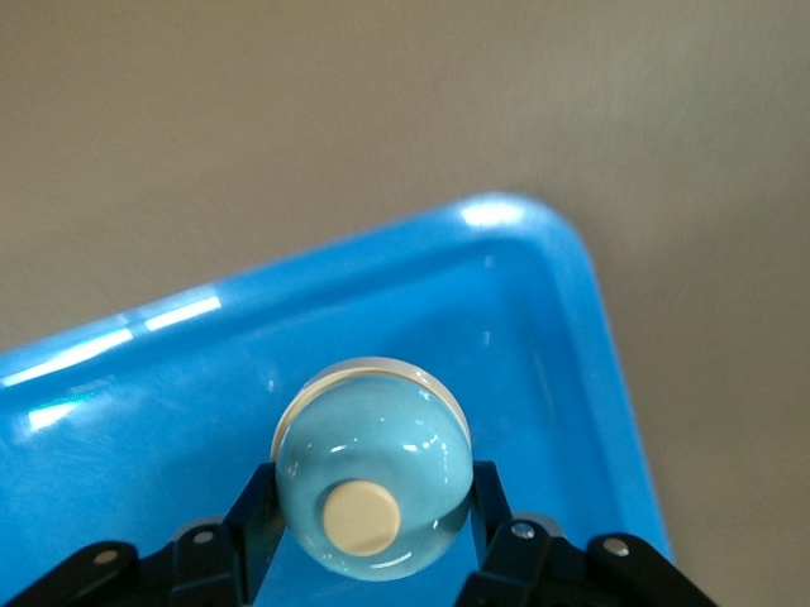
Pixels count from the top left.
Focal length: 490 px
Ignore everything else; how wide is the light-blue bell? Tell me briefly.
The estimated width of the light-blue bell is 54 mm.
